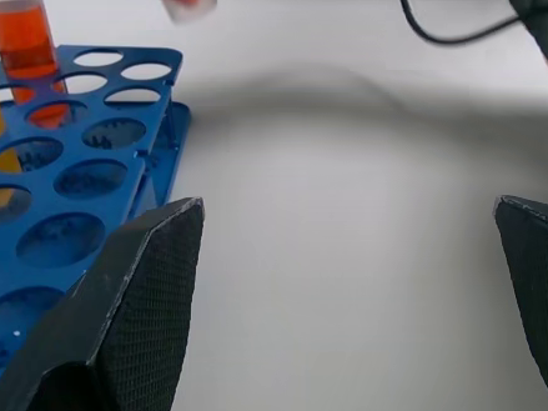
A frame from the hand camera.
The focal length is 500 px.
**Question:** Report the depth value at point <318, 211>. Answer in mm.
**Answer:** Roughly 249 mm.

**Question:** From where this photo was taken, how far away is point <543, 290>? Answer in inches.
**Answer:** Estimated at 3.2 in.

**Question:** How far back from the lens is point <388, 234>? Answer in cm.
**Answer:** It's roughly 23.5 cm from the lens.

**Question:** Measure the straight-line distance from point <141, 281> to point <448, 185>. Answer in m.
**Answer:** Estimated: 0.224 m.

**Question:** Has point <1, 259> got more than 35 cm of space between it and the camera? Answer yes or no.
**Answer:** no

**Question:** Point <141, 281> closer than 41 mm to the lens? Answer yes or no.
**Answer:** no

